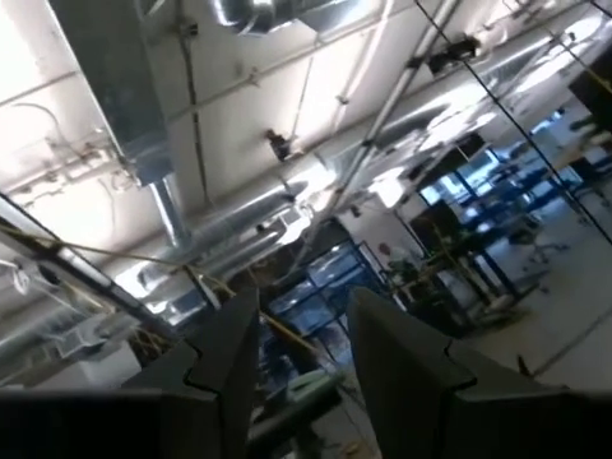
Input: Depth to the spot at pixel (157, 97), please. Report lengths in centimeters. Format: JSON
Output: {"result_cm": 259.7}
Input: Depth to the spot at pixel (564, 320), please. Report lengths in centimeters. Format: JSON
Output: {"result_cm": 378.8}
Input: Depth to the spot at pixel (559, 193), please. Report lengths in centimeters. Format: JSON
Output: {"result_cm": 512.0}
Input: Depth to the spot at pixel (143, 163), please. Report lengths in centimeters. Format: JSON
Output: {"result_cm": 311.5}
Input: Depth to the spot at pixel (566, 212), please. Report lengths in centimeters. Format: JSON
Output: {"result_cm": 503.9}
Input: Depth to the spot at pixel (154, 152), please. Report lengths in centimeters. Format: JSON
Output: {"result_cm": 307.9}
